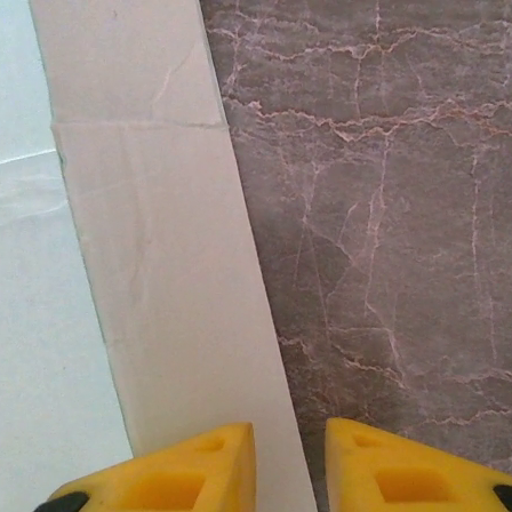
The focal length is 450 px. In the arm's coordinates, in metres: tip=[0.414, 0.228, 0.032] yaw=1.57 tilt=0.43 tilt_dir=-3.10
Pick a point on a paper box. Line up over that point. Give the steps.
Paper box: at (156, 286)
Spot straight below the gripper: (287, 416)
Gap right in the image ~ -0.031 m
Gap up in the image ~ 0.031 m
Image right, in the arm's axes = (cos(yaw), sin(yaw)) = (cos(1.57), sin(1.57)) = (0.001, 1.000)
Image up, in the arm's axes = (-sin(yaw), cos(yaw)) = (-1.000, 0.001)
Move = gap right * image right + gap up * image up = -0.031 * (0.001, 1.000) + 0.031 * (-1.000, 0.001) = (-0.031, -0.031) m
New position = tip + move = (0.414, 0.228) + (-0.031, -0.031) = (0.383, 0.197) m
Length of the move = sqrt((-0.031)**2 + (-0.031)**2) = 0.044 m
Lined up already (within 0.02 m)? 0.044 >= 0.02, so no
